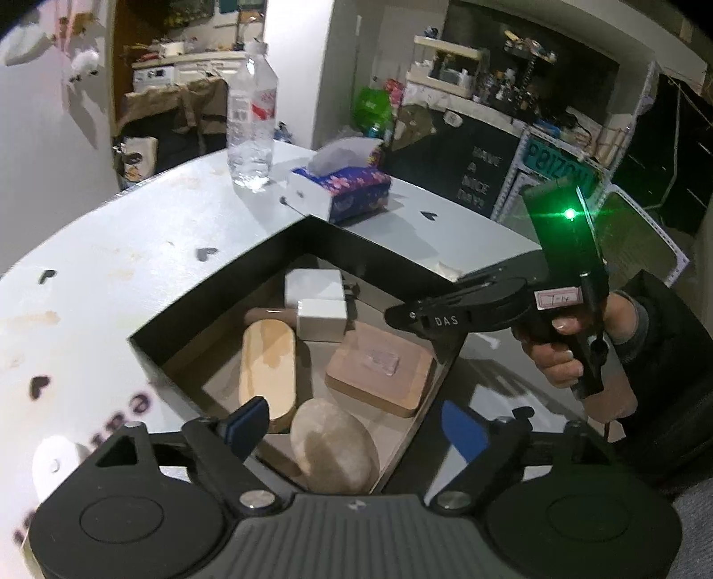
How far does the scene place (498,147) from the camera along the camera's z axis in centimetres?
120.8

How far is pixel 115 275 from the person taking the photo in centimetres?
29.4

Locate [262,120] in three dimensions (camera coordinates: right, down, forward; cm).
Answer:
(-12.9, -28.1, 38.3)

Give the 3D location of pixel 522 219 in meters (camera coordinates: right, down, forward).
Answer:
(0.744, -0.475, 1.308)

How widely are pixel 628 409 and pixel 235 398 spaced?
0.300 m

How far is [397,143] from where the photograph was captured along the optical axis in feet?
4.864

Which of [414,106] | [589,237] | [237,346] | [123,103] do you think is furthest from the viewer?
[414,106]

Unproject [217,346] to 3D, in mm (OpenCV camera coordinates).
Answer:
(-115, 17, 259)

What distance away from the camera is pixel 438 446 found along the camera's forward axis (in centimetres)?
23.5

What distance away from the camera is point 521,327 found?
0.220 m

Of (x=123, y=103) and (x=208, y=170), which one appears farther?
(x=123, y=103)

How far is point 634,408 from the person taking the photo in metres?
0.182

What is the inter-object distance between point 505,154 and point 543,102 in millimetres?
362

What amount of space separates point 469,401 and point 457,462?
60 mm

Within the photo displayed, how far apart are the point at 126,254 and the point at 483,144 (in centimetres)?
143.1

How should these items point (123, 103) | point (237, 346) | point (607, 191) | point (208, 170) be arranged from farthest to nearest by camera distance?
1. point (607, 191)
2. point (123, 103)
3. point (208, 170)
4. point (237, 346)

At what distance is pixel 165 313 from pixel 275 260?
0.115 m

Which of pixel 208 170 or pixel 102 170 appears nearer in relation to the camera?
pixel 208 170

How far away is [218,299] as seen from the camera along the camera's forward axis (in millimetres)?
239

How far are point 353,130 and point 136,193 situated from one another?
5.118 feet

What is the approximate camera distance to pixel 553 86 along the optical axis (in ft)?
3.338

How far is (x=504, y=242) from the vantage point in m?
0.470

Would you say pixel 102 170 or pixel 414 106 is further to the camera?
pixel 414 106
